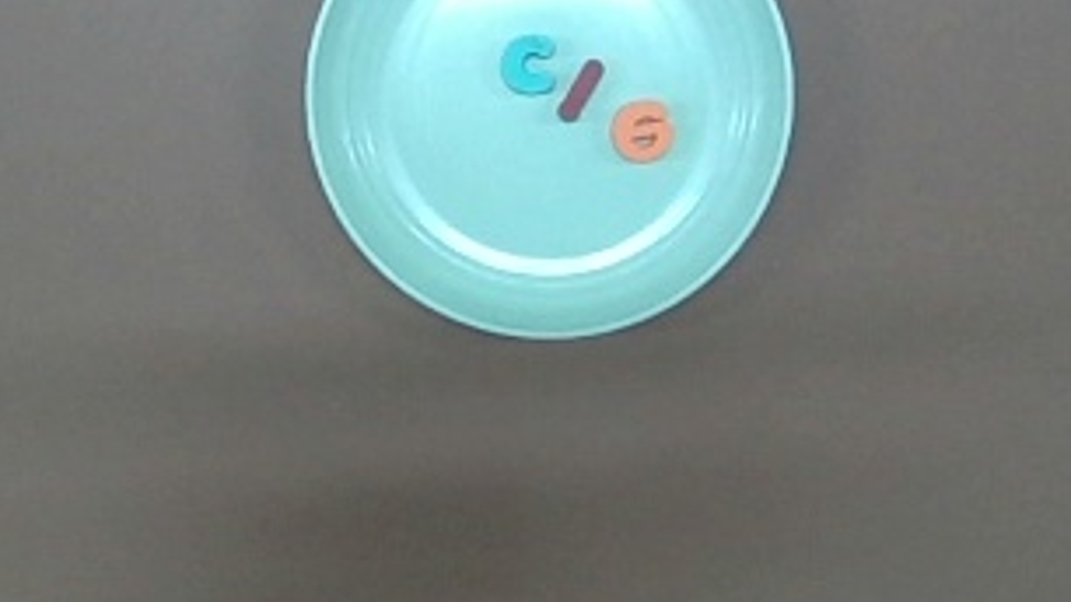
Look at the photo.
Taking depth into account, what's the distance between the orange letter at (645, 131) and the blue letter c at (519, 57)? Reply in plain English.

Roughly 0.061 m.

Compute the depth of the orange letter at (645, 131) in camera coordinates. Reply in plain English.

It's 0.566 m away.

